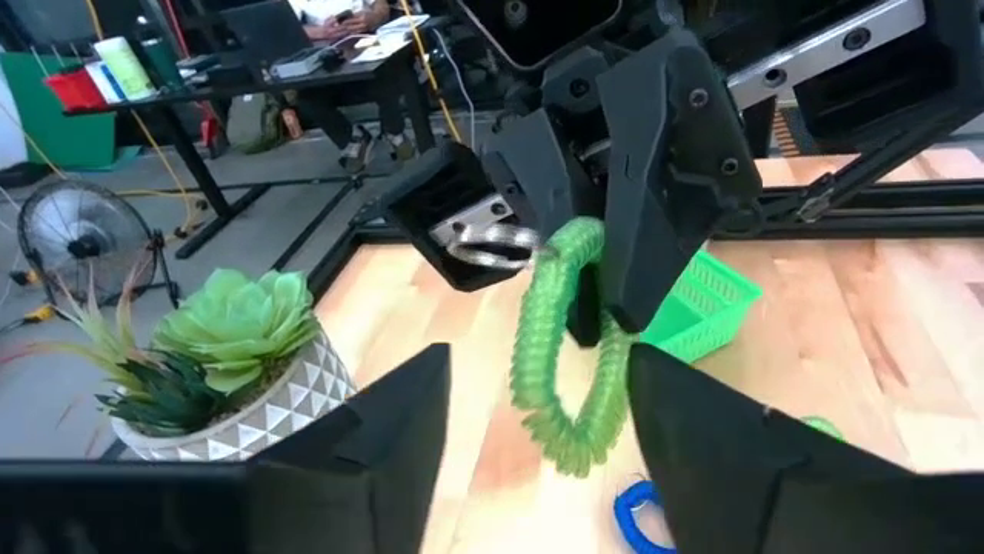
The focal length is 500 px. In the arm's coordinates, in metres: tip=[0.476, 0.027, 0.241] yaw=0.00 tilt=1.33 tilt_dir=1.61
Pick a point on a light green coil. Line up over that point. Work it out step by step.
Light green coil: at (578, 439)
Where the gripper would land: (542, 368)
Gap right in the picture ≈ 0.006 m
Gap up in the picture ≈ -0.007 m
Picture right, in the arm's axes = (cos(yaw), sin(yaw)) = (cos(0.00), sin(0.00)) = (1.000, 0.000)
Picture up, in the arm's axes = (-sin(yaw), cos(yaw)) = (0.000, 1.000)
Move = gap right × picture right + gap up × picture up = 0.006 × (1.000, 0.000) + (-0.007) × (0.000, 1.000) = (0.006, -0.007) m
Goal = tip + move = (0.476, 0.027) + (0.006, -0.007) = (0.482, 0.020) m
Distance to move = √(0.006² + (-0.007)²) = 0.009 m
Already lined up (within 0.02 m)? 0.009 < 0.02, so yes
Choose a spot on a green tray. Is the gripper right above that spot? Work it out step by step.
Green tray: at (718, 297)
Where the gripper would land: (542, 368)
Gap right in the picture ≈ 0.145 m
Gap up in the picture ≈ 0.255 m
Picture right, in the arm's axes = (cos(yaw), sin(yaw)) = (cos(0.00), sin(0.00)) = (1.000, 0.000)
Picture up, in the arm's axes = (-sin(yaw), cos(yaw)) = (0.000, 1.000)
Move = gap right × picture right + gap up × picture up = 0.145 × (1.000, 0.000) + 0.255 × (0.000, 1.000) = (0.145, 0.255) m
Goal = tip + move = (0.476, 0.027) + (0.145, 0.255) = (0.621, 0.282) m
Distance to move = √(0.145² + 0.255²) = 0.293 m
Lined up (within 0.02 m)? 0.293 ≥ 0.02, so no
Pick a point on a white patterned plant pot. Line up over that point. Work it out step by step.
White patterned plant pot: at (312, 390)
Where the gripper would land: (542, 368)
Gap right in the picture ≈ -0.151 m
Gap up in the picture ≈ 0.143 m, after correcting for the viewing angle (in raw pixels, the point is below the landing spot)
Picture right, in the arm's axes = (cos(yaw), sin(yaw)) = (cos(0.00), sin(0.00)) = (1.000, 0.000)
Picture up, in the arm's axes = (-sin(yaw), cos(yaw)) = (0.000, 1.000)
Move = gap right × picture right + gap up × picture up = -0.151 × (1.000, 0.000) + 0.143 × (0.000, 1.000) = (-0.151, 0.143) m
Goal = tip + move = (0.476, 0.027) + (-0.151, 0.143) = (0.325, 0.170) m
Distance to move = √((-0.151)² + 0.143²) = 0.208 m
Already lined up (within 0.02 m)? 0.208 ≥ 0.02, so no
